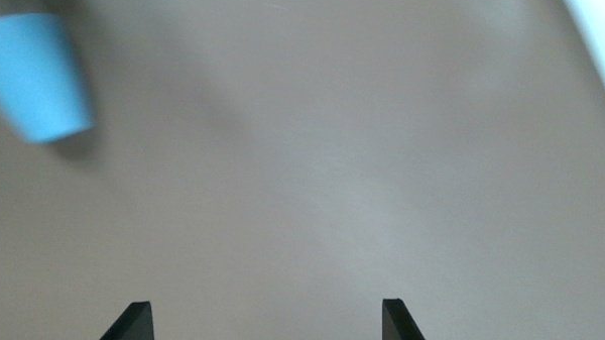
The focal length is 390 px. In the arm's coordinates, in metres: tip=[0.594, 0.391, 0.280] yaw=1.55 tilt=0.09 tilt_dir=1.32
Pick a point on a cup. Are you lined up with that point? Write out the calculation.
Cup: at (29, 72)
Spot straight below the gripper: (260, 184)
Offset right in the picture ≈ -0.204 m
Offset up in the picture ≈ 0.118 m
Picture right, in the arm's axes = (cos(yaw), sin(yaw)) = (cos(1.55), sin(1.55)) = (0.021, 1.000)
Picture up, in the arm's axes = (-sin(yaw), cos(yaw)) = (-1.000, 0.021)
Move = offset right × picture right + offset up × picture up = -0.204 × (0.021, 1.000) + 0.118 × (-1.000, 0.021) = (-0.122, -0.202) m
New position = tip + move = (0.594, 0.391) + (-0.122, -0.202) = (0.472, 0.189) m
Distance to move = √((-0.122)² + (-0.202)²) = 0.236 m
Lined up (within 0.02 m)? 0.236 ≥ 0.02, so no
